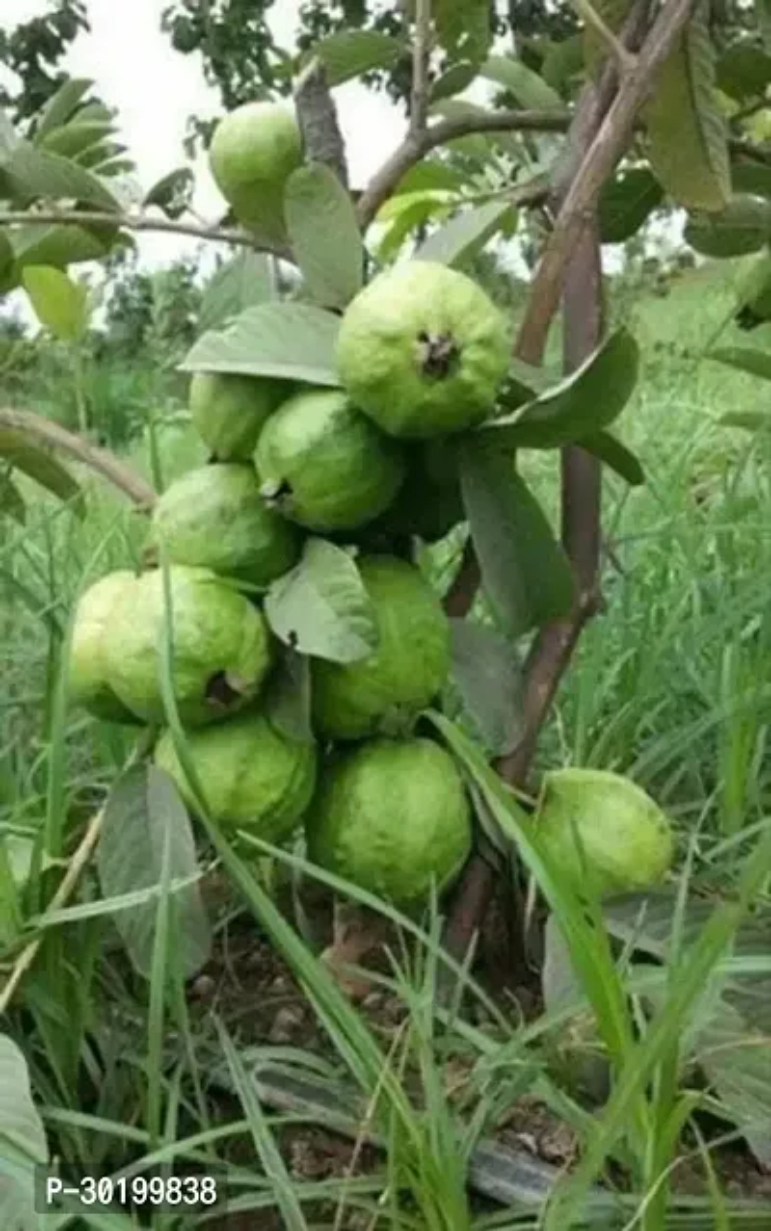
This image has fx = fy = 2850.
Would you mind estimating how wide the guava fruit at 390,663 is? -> 0.3 feet.
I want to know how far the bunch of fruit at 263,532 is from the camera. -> 4.2 feet.
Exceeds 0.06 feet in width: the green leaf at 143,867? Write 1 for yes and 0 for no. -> 1
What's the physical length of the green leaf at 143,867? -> 0.3 feet.
